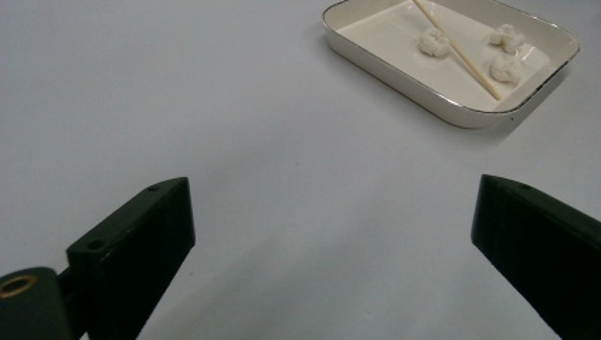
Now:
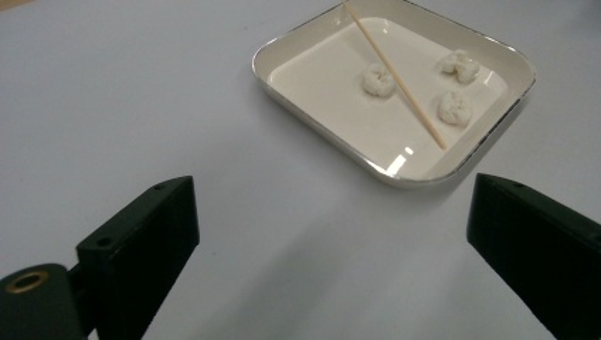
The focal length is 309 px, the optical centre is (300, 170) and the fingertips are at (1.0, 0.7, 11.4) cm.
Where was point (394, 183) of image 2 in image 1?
[455, 115]
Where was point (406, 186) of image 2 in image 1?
[466, 117]
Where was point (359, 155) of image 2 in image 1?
[427, 89]
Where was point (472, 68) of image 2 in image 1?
[519, 39]
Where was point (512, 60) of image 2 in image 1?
[554, 35]
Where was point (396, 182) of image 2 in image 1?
[458, 110]
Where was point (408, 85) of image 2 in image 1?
[462, 48]
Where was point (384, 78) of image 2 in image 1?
[442, 39]
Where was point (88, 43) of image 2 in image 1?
out of view
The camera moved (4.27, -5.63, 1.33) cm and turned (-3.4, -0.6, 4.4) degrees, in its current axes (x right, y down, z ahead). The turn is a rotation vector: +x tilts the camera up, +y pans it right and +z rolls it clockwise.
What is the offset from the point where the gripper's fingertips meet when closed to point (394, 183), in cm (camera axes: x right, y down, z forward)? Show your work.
Match in image 1: (455, 115)
Lens distortion: small
Corrected for the turn = (455, 115) rotated by (3.4, 0.6, -4.4) degrees = (456, 83)
Parallax in y = 83 - 183 = -100 px
Pixels from centre = 83 - 170 = -87 px
Depth = (focal length * move down - pixels from centre * move ahead) / parallax = (309 * (-5.63) - (-87) * 1.33) / (-100) = (-1739.67 - (-115.71)) / (-100) = -1623.96 / (-100) = 16.2 cm
Right of the camera = (x - centre x) * depth / focal length = (394 - 300) * 16.2 / 309 = 4.9 cm
Down from the camera = (y - centre y) * depth / focal length = (183 - 170) * 16.2 / 309 = 0.7 cm
From the fingertips = (right, down, depth) - fingertips = (4.9, 0.7, 16.2) - (1.0, 0.7, 11.4) = (3.9, 0.0, 4.8) cm
Would closing now pinch that exact spot? no
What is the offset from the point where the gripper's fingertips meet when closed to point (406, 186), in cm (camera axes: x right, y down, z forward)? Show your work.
Match in image 1: (466, 117)
Lens distortion: small
Corrected for the turn = (466, 117) rotated by (3.4, 0.6, -4.4) degrees = (467, 85)
Parallax in y = 85 - 186 = -101 px
Pixels from centre = 85 - 170 = -85 px
Depth = (focal length * move down - pixels from centre * move ahead) / parallax = (309 * (-5.63) - (-85) * 1.33) / (-101) = (-1739.67 - (-113.05)) / (-101) = -1626.62 / (-101) = 16.1 cm
Right of the camera = (x - centre x) * depth / focal length = (406 - 300) * 16.1 / 309 = 5.5 cm
Down from the camera = (y - centre y) * depth / focal length = (186 - 170) * 16.1 / 309 = 0.8 cm
From the fingertips = (right, down, depth) - fingertips = (5.5, 0.8, 16.1) - (1.0, 0.7, 11.4) = (4.5, 0.1, 4.7) cm
Would closing now pinch that exact spot? no
